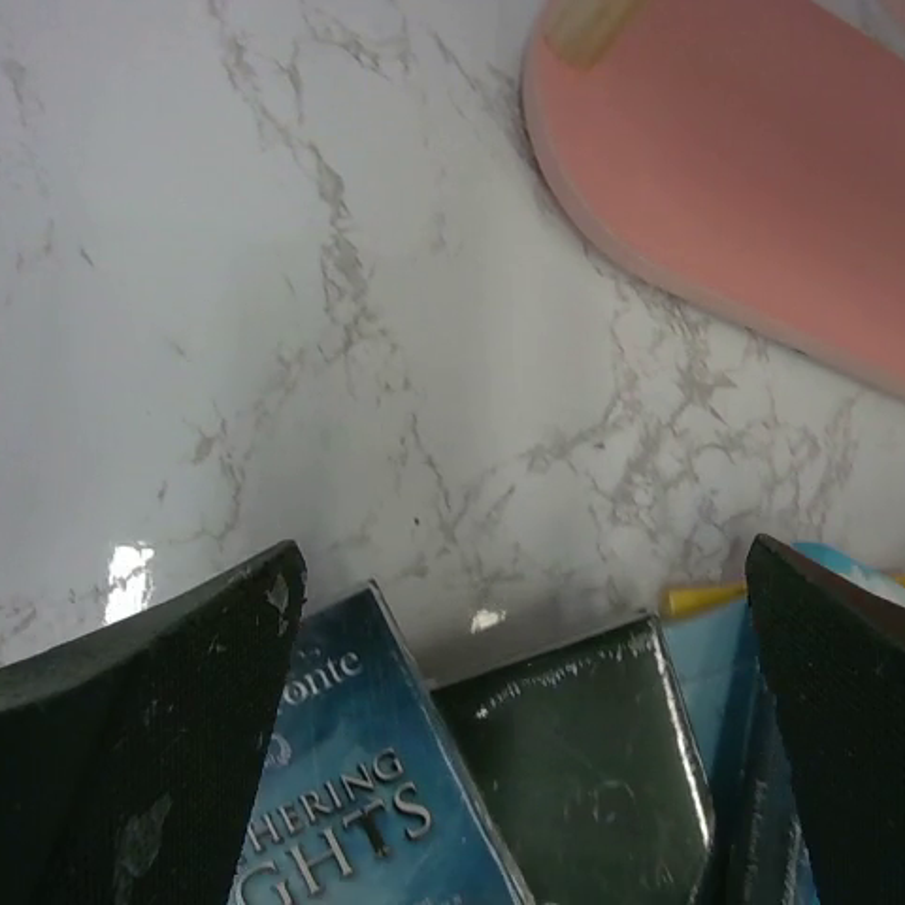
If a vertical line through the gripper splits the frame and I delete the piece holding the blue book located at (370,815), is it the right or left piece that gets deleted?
left
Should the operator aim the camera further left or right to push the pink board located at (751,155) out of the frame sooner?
left
